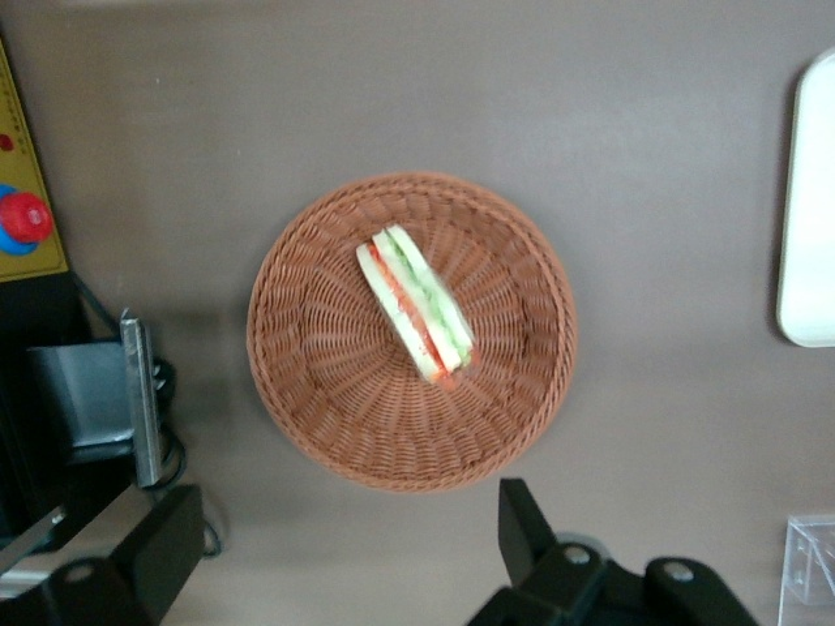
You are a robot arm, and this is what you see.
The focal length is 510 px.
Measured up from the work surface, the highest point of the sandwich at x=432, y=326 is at 13 cm.
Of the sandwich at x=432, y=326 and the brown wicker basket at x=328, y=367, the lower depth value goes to the sandwich.
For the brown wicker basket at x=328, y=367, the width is 29 cm.
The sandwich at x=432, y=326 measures 5 cm across.
